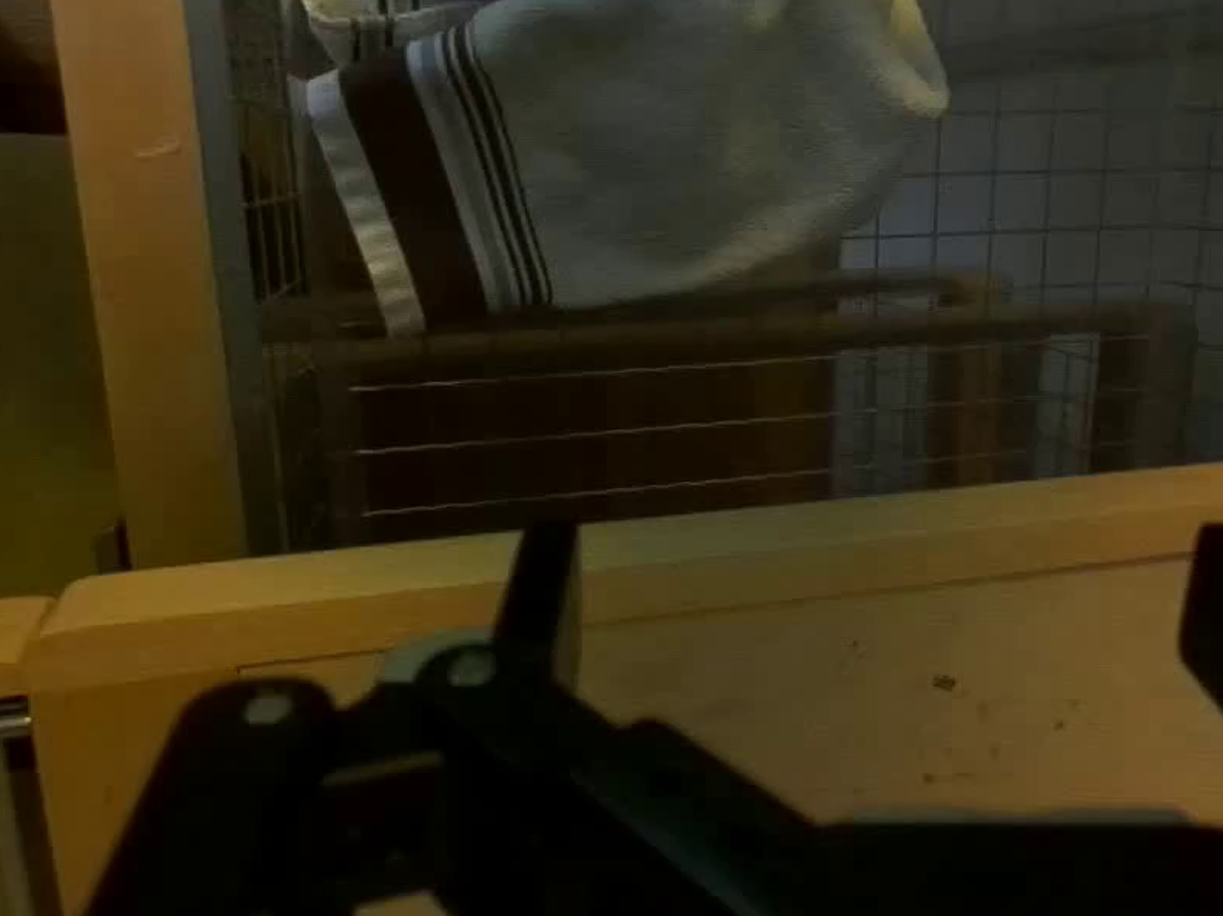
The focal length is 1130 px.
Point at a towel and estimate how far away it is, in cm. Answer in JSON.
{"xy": [626, 103], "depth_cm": 50.3}
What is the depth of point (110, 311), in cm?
35.8
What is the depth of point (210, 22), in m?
0.347
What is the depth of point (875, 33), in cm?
50.7
